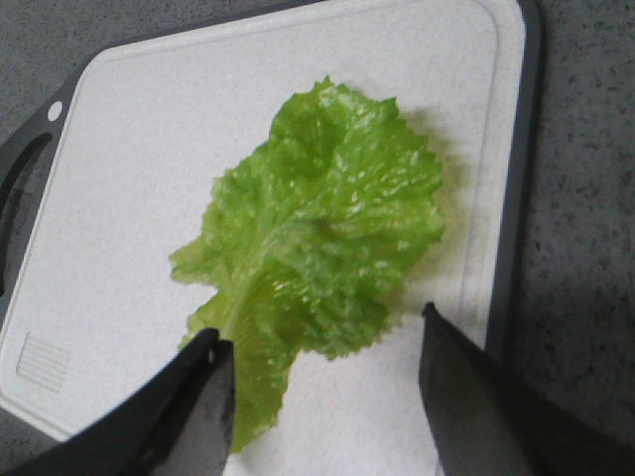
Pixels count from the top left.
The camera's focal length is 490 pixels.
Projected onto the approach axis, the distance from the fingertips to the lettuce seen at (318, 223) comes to 7.3 centimeters.
